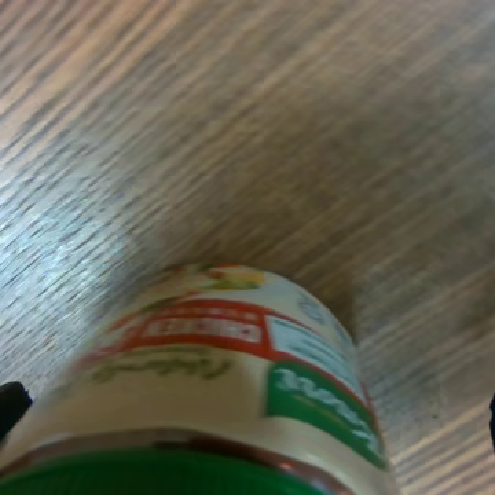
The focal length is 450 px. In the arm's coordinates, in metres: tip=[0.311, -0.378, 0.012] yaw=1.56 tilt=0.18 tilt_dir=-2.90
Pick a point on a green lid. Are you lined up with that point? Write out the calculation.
Green lid: pixel (140, 472)
Going straight down, the gripper lands at: (265, 356)
Offset right in the picture ≈ -0.010 m
Offset up in the picture ≈ 0.024 m, after correcting for the viewing angle (in raw pixels, the point is below the landing spot)
Picture right, in the arm's axes = (cos(yaw), sin(yaw)) = (cos(1.56), sin(1.56)) = (0.011, 1.000)
Picture up, in the arm's axes = (-sin(yaw), cos(yaw)) = (-1.000, 0.011)
Move = offset right × picture right + offset up × picture up = -0.010 × (0.011, 1.000) + 0.024 × (-1.000, 0.011) = (-0.024, -0.010) m
New position = tip + move = (0.311, -0.378) + (-0.024, -0.010) = (0.287, -0.388) m
Distance to move = √((-0.024)² + (-0.010)²) = 0.026 m
Lined up (within 0.02 m)? 0.026 ≥ 0.02, so no
